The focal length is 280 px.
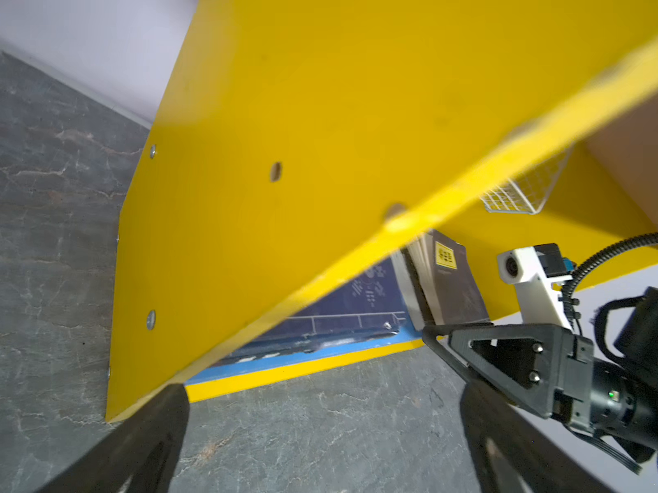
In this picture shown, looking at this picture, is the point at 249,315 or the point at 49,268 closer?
the point at 249,315

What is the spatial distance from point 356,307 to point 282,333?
0.262 ft

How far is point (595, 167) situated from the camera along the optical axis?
0.409m

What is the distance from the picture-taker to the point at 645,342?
23.6 cm

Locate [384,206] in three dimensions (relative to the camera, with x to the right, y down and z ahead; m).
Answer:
(0.011, -0.008, 0.056)

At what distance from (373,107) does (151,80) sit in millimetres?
452

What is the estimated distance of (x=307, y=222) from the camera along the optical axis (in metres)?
0.072

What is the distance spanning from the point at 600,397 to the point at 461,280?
22.7 cm

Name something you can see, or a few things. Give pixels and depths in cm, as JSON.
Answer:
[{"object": "shelf", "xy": [304, 127], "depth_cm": 7.8}]

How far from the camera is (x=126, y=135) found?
359 millimetres

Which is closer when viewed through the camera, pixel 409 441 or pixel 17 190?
pixel 17 190

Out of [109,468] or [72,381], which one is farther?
[72,381]

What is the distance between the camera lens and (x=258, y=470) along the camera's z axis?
28.9 cm

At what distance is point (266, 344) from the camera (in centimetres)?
16.6

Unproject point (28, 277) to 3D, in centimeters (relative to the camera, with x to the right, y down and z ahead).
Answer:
(-26.3, 2.5, 23.3)

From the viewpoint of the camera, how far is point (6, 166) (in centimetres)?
25.7

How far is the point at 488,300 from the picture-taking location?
487mm

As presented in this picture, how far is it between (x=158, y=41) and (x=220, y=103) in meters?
0.333
